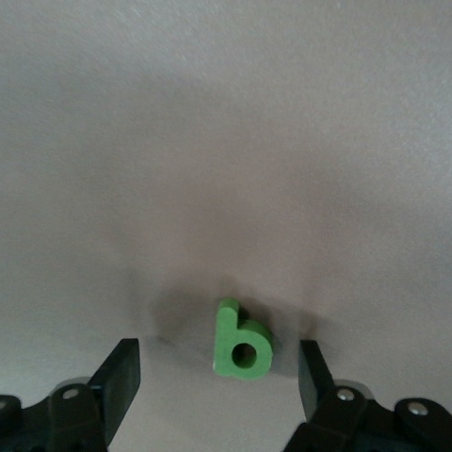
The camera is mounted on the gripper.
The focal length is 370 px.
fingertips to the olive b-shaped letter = 1.3 in
